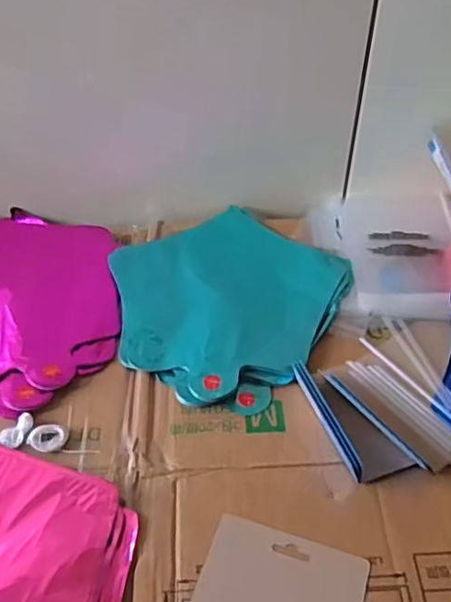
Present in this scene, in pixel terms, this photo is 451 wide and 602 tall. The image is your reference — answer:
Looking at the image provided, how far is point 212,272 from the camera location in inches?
24.99

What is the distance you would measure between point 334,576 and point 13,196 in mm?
533

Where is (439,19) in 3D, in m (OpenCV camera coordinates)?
(0.233, -0.304, 0.674)

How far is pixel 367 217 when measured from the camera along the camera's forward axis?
740mm

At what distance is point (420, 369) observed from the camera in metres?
0.546

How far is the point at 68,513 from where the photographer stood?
0.444m

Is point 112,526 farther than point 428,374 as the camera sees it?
No

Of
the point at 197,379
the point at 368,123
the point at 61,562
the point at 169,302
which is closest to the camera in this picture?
the point at 61,562

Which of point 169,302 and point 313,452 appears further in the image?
point 169,302

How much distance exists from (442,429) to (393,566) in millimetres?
125

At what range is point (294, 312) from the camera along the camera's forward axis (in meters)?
0.591

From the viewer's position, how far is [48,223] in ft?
2.339

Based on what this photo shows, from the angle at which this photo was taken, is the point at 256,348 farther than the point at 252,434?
Yes

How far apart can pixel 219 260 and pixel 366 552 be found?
1.102 feet

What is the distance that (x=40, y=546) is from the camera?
16.78 inches

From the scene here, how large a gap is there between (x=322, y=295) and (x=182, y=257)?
0.159 m

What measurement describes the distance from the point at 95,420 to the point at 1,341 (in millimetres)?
132

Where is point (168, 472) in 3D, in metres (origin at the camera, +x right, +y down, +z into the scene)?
(-0.046, 0.139, 0.475)

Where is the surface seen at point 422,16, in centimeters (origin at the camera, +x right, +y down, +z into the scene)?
(21.5, -30.8, 67.3)

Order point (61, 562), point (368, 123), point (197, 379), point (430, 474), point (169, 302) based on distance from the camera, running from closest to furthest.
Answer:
point (61, 562), point (430, 474), point (197, 379), point (169, 302), point (368, 123)

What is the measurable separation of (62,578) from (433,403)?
33.1 cm

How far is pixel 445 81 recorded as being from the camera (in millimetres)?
697

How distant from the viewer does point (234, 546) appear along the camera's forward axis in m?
0.434
